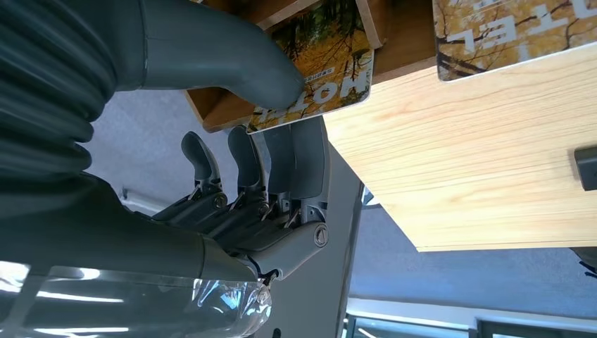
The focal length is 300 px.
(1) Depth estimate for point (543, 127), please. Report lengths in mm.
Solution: Estimated at 234 mm.
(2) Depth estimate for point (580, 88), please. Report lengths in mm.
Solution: Estimated at 204 mm.
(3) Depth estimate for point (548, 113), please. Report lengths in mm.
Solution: Estimated at 224 mm.
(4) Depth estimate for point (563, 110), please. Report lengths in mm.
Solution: Estimated at 219 mm.
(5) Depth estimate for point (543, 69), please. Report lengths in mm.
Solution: Estimated at 198 mm.
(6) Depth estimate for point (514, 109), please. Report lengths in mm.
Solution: Estimated at 227 mm.
